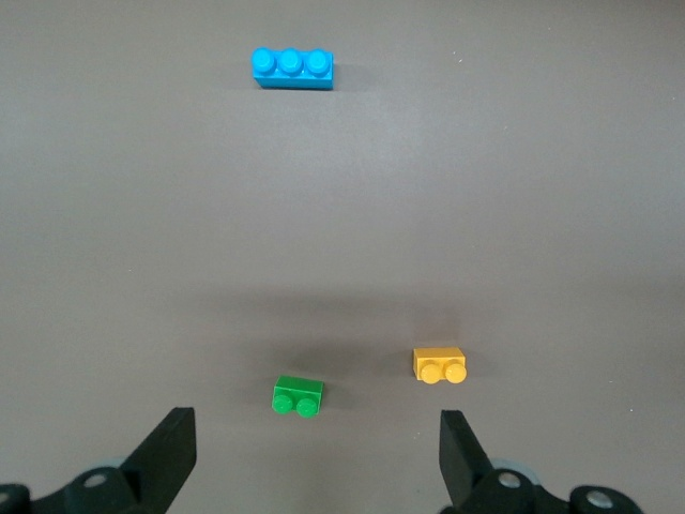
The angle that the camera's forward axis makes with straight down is 8°.
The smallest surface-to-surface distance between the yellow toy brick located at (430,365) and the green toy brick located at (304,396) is 125mm.
